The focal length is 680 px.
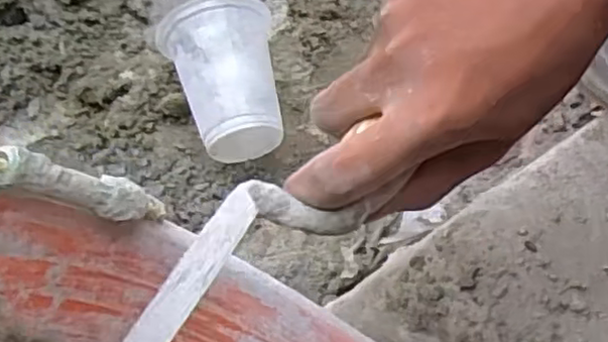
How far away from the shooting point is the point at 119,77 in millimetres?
558

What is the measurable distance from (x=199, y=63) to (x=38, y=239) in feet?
0.760

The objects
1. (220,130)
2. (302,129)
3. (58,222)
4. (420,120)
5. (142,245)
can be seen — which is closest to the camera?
(420,120)

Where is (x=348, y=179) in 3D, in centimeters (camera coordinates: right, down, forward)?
(1.7, 0.3, 25.2)

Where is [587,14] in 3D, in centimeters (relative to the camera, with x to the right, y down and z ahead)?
(11.1, -6.1, 26.3)

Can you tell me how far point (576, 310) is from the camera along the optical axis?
0.380 m

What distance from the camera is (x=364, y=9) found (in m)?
0.582

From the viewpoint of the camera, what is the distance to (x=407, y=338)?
384mm

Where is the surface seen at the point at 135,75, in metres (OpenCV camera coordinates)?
(-0.137, -0.078, 0.562)

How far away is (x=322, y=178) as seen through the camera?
25.4 cm

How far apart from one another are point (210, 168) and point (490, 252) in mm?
227

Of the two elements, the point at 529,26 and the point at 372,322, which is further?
the point at 372,322

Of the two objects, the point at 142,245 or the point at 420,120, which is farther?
the point at 142,245

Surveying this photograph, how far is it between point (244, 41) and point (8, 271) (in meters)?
0.267

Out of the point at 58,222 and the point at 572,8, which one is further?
the point at 58,222

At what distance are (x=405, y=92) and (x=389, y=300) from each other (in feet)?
0.561

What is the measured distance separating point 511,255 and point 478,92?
17.3 centimetres

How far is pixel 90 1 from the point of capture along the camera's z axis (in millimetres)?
572

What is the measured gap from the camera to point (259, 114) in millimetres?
480

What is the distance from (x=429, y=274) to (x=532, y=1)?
0.184m

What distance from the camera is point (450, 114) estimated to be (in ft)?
0.818

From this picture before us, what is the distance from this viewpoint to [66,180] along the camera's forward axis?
27.6cm

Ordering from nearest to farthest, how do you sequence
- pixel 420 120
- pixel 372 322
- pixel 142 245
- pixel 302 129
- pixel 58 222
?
1. pixel 420 120
2. pixel 58 222
3. pixel 142 245
4. pixel 372 322
5. pixel 302 129
